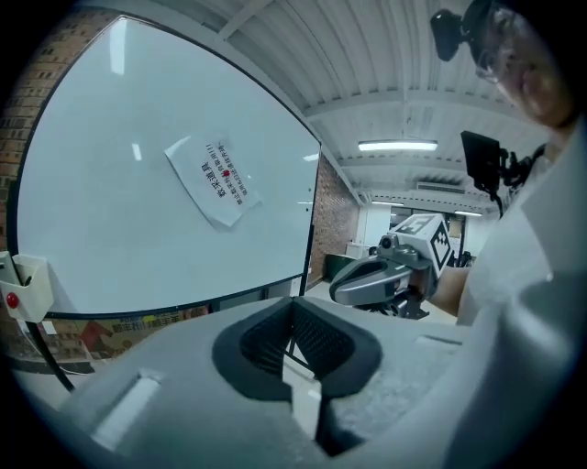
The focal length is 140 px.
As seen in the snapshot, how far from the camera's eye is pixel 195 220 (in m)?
0.310

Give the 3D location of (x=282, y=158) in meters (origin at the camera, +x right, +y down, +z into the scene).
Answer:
(-0.047, -0.303, 0.516)

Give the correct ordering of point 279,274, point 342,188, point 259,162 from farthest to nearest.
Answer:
point 342,188, point 279,274, point 259,162

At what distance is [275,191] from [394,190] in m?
3.824

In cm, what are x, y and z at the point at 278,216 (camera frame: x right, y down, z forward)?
(-6.1, -6.6, 54.6)

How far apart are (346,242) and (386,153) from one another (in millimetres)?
2252

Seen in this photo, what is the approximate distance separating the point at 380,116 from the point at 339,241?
2413 mm

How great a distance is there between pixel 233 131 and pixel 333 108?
5.229 ft

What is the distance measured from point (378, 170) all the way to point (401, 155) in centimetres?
74.6

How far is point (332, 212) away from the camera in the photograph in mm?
2469

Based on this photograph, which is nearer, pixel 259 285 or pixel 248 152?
pixel 248 152

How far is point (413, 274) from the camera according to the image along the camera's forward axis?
0.150m

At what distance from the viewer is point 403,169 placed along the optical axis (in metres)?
2.305

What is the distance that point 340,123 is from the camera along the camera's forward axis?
1590 mm

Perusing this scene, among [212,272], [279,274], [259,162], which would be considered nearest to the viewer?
[212,272]

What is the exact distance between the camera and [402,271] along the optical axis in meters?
0.151

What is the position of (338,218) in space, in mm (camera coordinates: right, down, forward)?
(947, -308, 2814)

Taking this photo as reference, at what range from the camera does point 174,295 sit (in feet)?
0.879

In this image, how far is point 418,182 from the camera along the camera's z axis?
8.100 feet

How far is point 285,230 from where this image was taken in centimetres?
58.8

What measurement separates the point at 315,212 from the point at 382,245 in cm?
174.7

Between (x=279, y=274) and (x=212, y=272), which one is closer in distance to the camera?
(x=212, y=272)

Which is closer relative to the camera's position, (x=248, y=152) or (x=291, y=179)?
(x=248, y=152)
